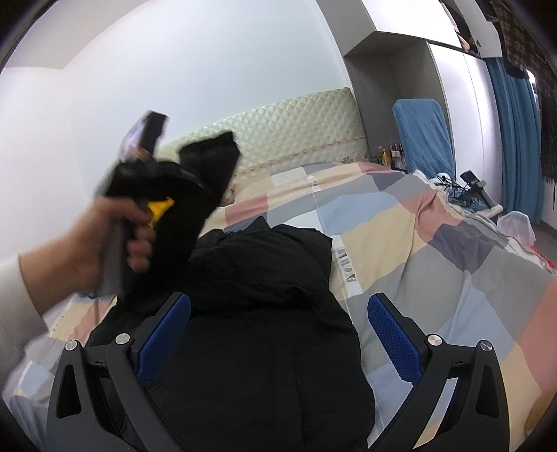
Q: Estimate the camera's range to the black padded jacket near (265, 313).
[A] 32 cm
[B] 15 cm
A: [A]
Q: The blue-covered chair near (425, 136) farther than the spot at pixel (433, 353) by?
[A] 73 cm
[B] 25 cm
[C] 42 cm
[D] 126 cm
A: [A]
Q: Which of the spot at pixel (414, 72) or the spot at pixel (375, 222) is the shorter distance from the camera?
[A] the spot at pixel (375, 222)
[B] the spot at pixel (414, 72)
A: [A]
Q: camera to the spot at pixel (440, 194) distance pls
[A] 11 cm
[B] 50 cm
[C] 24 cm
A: [B]
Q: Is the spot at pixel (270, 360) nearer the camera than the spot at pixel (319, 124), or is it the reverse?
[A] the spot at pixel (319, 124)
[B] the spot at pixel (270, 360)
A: [B]
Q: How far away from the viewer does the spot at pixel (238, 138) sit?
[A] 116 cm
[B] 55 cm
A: [A]
